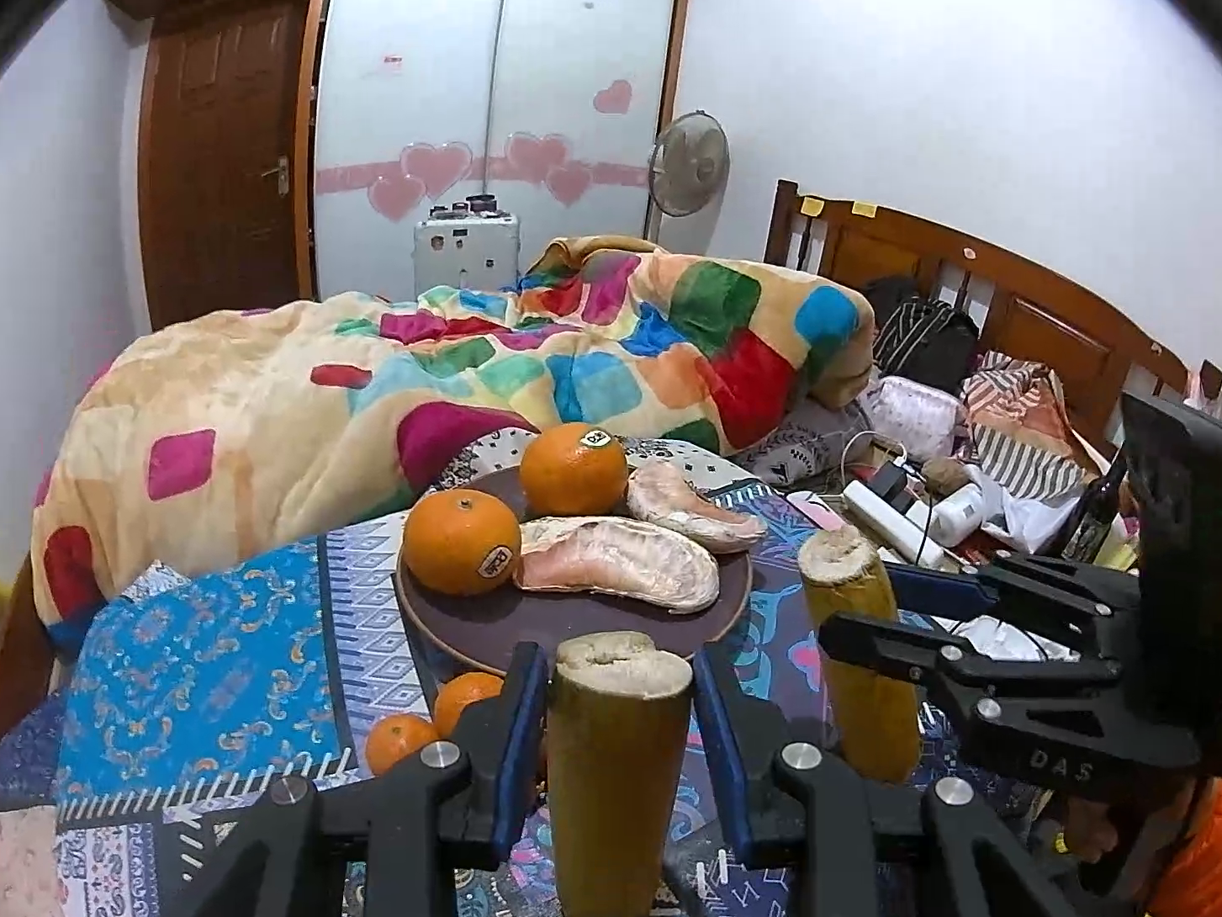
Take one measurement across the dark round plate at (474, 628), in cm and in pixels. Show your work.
Real size: about 16.2 cm
Opposite edges: (412, 620), (743, 609)
Apparent size = sqrt((743 - 412)^2 + (620 - 609)^2) = 331 px
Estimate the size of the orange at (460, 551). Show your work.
Real size: about 5.4 cm
Opposite edges: (454, 595), (469, 490)
Apparent size = sqrt((469 - 454)^2 + (595 - 490)^2) = 106 px
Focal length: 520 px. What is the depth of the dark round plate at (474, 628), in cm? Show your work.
Depth = focal length * real size / apparent size = 520 * 16.2 / 331 = 25.5 cm
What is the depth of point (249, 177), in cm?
148.1
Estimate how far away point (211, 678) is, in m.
0.202
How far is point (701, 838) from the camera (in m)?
0.174
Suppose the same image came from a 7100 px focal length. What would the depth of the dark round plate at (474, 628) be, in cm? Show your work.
Depth = focal length * real size / apparent size = 7100 * 16.2 / 331 = 347.5 cm
